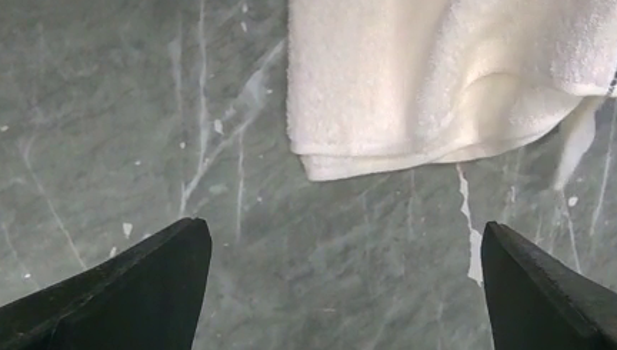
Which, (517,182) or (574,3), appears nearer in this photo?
(574,3)

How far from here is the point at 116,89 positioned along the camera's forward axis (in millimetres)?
302

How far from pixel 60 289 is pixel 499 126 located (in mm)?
267

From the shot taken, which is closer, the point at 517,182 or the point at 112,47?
the point at 112,47

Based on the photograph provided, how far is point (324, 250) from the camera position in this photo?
0.354m

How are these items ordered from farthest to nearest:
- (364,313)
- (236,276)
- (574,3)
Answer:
1. (364,313)
2. (236,276)
3. (574,3)

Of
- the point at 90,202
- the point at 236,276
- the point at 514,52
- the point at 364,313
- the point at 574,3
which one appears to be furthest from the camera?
the point at 364,313

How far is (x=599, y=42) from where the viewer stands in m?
0.222

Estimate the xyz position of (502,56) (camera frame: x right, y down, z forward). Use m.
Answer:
(0.094, -0.058, 0.291)

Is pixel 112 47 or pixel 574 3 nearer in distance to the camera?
pixel 574 3

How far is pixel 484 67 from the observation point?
30.1 cm

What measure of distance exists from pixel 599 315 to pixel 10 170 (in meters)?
0.274

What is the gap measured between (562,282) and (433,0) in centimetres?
24.8

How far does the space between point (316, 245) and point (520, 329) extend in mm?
242

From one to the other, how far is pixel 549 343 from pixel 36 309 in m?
0.077

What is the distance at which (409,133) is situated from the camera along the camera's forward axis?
32.4 cm

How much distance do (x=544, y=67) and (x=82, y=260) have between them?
23.2 cm

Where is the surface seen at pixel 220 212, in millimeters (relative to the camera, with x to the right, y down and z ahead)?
(-45, 19, 329)

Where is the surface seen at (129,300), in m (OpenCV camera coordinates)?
(-0.029, 0.021, 0.106)

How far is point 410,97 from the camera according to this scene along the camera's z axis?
1.048 feet

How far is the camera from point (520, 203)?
0.395 m

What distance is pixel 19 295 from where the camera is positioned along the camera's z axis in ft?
0.998

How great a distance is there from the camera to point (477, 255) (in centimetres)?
39.0
